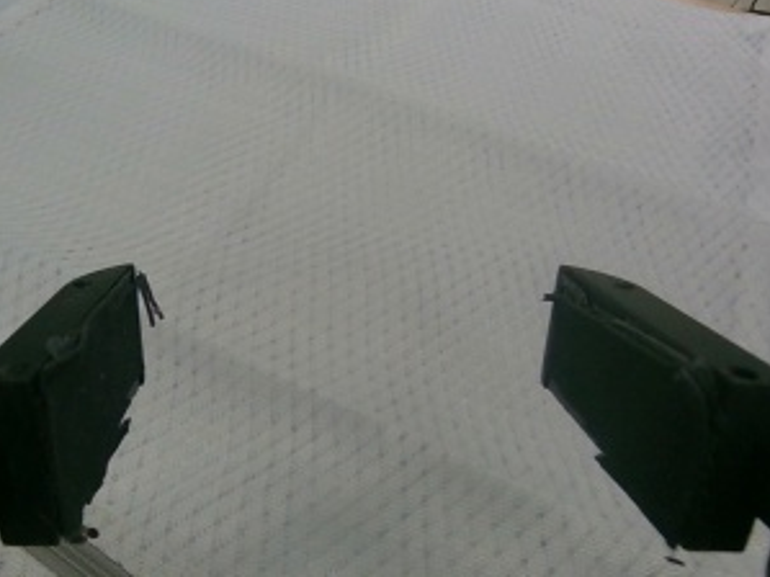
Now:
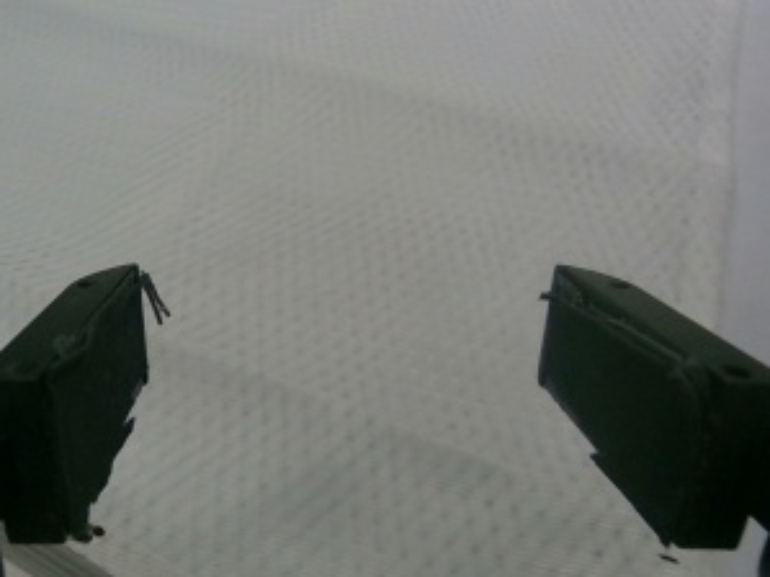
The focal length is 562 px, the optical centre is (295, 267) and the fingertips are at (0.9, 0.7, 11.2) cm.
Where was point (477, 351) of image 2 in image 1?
[507, 378]
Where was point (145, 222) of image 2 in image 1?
[194, 224]
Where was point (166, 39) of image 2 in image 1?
[221, 46]
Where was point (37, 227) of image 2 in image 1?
[83, 218]
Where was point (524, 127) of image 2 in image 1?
[576, 168]
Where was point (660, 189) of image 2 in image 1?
[712, 241]
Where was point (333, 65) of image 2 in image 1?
[387, 88]
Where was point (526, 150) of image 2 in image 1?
[578, 191]
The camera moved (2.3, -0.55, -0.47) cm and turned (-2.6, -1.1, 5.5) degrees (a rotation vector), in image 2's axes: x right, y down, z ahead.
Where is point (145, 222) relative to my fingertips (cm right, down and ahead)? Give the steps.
Same point in image 1: (194, 224)
Lens distortion: small
Without the rotation = (194, 224) rotated by (2.6, 1.1, -5.5) degrees = (200, 208)
Disparity in x = 200 - 145 = 55 px
Pixels from centre = 200 - 295 = -95 px
Depth = (focal length · move right - pixels from centre · move ahead) / disparity = (562 · 2.3 - (-95) · (-0.47)) / 55 = (1292.6 - 44.65) / 55 = 1247.95 / 55 = 22.7 cm
Right of the camera = (x - centre x) · depth / focal length = (145 - 295) · 22.7 / 562 = -6.1 cm
Down from the camera = (y - centre y) · depth / focal length = (222 - 267) · 22.7 / 562 = -1.8 cm
Offset = (right, down, depth) - fingertips = (-6.1, -1.8, 22.7) - (0.9, 0.7, 11.2) = (-7.0, -2.5, 11.5) cm
Between the fingers? no
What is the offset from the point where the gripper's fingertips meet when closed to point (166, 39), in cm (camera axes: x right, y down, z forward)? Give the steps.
Same point in image 1: (221, 46)
Lens distortion: small
Without the rotation = (221, 46) rotated by (2.6, 1.1, -5.5) degrees = (208, 24)
Disparity in x = 208 - 166 = 42 px
Pixels from centre = 208 - 295 = -87 px
Depth = (focal length · move right - pixels from centre · move ahead) / disparity = (562 · 2.3 - (-87) · (-0.47)) / 42 = (1292.6 - 40.89) / 42 = 1251.71 / 42 = 29.8 cm
Right of the camera = (x - centre x) · depth / focal length = (166 - 295) · 29.8 / 562 = -6.8 cm
Down from the camera = (y - centre y) · depth / focal length = (39 - 267) · 29.8 / 562 = -12.1 cm
Offset = (right, down, depth) - fingertips = (-6.8, -12.1, 29.8) - (0.9, 0.7, 11.2) = (-7.7, -12.8, 18.6) cm
Between the fingers? no
